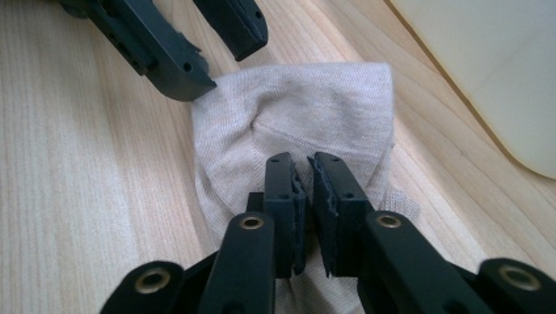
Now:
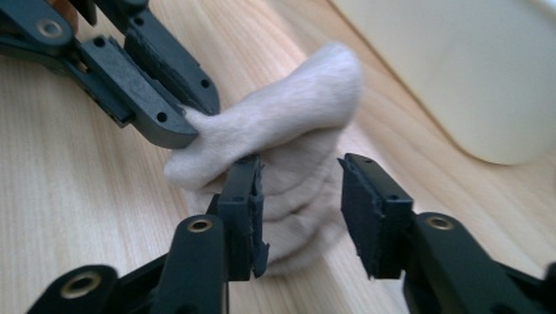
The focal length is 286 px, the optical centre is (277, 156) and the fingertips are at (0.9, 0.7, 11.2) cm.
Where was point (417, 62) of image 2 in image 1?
[476, 57]
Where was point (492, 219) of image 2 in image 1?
[545, 239]
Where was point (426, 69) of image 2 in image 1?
[486, 67]
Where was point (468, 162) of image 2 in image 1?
[521, 174]
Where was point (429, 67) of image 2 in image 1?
[490, 64]
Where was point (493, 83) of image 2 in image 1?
out of view
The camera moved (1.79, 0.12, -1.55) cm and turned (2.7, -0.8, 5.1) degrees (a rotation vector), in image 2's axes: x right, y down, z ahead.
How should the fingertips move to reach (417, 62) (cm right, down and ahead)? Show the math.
Same point in image 1: (476, 57)
Lens distortion: small
Without the rotation = (476, 57) rotated by (-2.7, 0.8, -5.1) degrees = (470, 54)
Parallax in x = 470 - 417 = 53 px
Pixels from centre = 470 - 277 = 193 px
Depth = (focal length * move right - pixels from centre * move ahead) / parallax = (286 * 1.79 - 193 * (-1.55)) / 53 = (511.94 - (-299.15)) / 53 = 811.09 / 53 = 15.3 cm
Right of the camera = (x - centre x) * depth / focal length = (417 - 277) * 15.3 / 286 = 7.5 cm
Down from the camera = (y - centre y) * depth / focal length = (62 - 156) * 15.3 / 286 = -5.0 cm
From the fingertips = (right, down, depth) - fingertips = (7.5, -5.0, 15.3) - (0.9, 0.7, 11.2) = (6.6, -5.7, 4.1) cm
Between the fingers? no
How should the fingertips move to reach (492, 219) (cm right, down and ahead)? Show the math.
Same point in image 1: (545, 239)
Lens distortion: small
Without the rotation = (545, 239) rotated by (-2.7, 0.8, -5.1) degrees = (563, 230)
Parallax in x = 563 - 492 = 71 px
Pixels from centre = 563 - 277 = 286 px
Depth = (focal length * move right - pixels from centre * move ahead) / parallax = (286 * 1.79 - 286 * (-1.55)) / 71 = (511.94 - (-443.3)) / 71 = 955.24 / 71 = 13.5 cm
Right of the camera ≈ 10.3 cm
Down from the camera ≈ 3.0 cm
From the fingertips = (right, down, depth) - fingertips = (10.3, 3.0, 13.5) - (0.9, 0.7, 11.2) = (9.4, 2.3, 2.3) cm
Between the fingers? no
